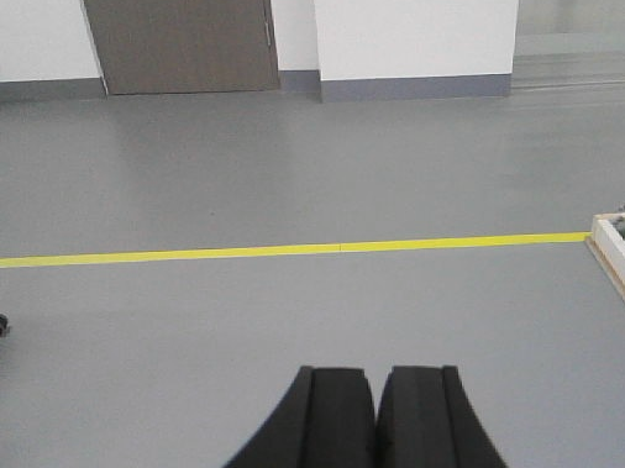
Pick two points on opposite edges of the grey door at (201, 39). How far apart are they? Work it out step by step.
Actual size ≈ 91.3 cm
Opposite edges: (93, 39), (273, 39)
Size in the image = 273 - 93 = 180 px
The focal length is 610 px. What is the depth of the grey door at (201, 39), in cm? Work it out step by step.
Depth = focal length × actual size / size in the image = 610 × 91.3 / 180 = 309.4 cm
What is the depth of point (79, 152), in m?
2.637
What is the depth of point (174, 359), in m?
1.467
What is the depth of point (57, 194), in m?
2.283
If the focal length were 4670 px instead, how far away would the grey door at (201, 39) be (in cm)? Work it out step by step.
Depth = focal length × actual size / size in the image = 4670 × 91.3 / 180 = 2368.7 cm
